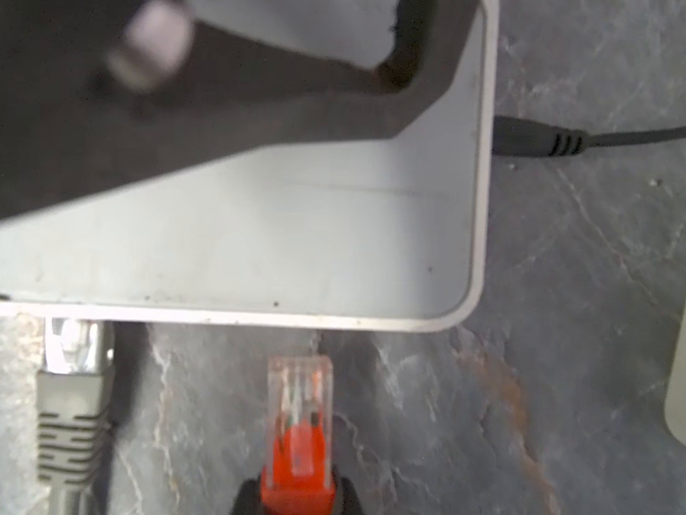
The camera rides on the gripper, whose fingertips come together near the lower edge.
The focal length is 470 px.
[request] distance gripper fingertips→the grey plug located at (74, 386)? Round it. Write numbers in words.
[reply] two inches
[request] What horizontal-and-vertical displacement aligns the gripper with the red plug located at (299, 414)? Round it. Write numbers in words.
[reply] zero inches right and one inch up
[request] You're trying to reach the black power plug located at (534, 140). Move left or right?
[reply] right
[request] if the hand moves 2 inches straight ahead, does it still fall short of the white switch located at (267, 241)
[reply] nope
